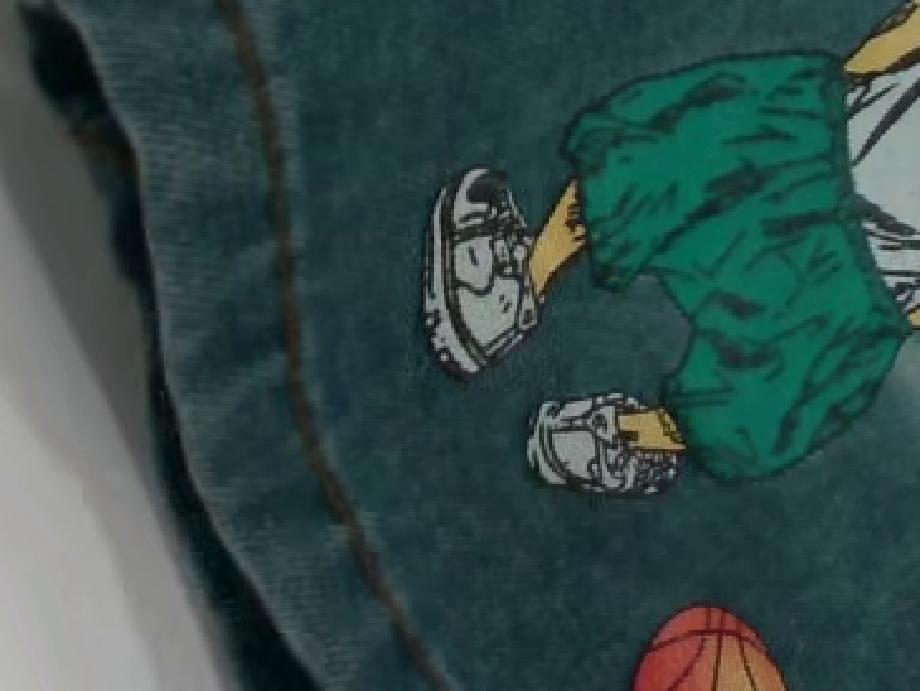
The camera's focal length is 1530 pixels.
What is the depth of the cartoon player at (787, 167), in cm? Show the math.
Physical size ≈ 5.5 cm
Edges: (730, 58), (891, 364)
Size in the image = √((891 − 730)² + (364 − 58)²) = 346 px
Depth = focal length × physical size ÷ size in the image = 1530 × 5.5 ÷ 346 = 24.3 cm
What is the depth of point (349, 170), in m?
0.182
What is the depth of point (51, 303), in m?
0.172
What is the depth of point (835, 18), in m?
0.234
